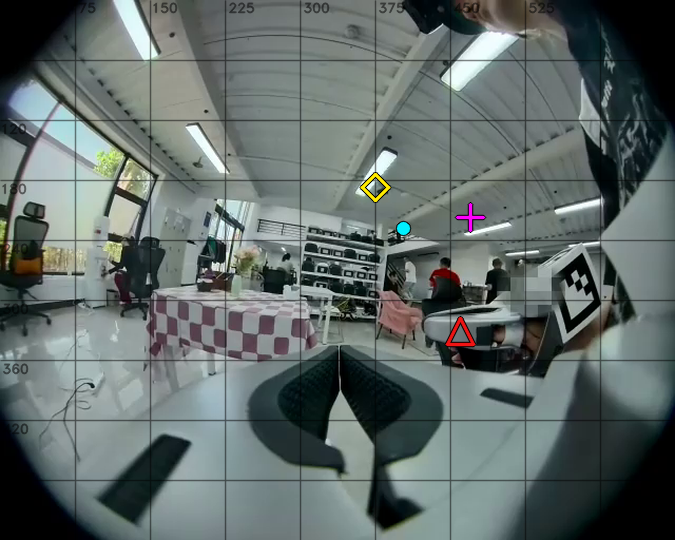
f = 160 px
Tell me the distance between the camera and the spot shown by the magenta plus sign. 3.2 meters
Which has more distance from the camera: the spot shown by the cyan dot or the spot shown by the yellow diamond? the spot shown by the cyan dot
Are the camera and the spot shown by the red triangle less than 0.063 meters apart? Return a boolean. false
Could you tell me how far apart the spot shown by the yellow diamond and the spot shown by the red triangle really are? 3.5 meters
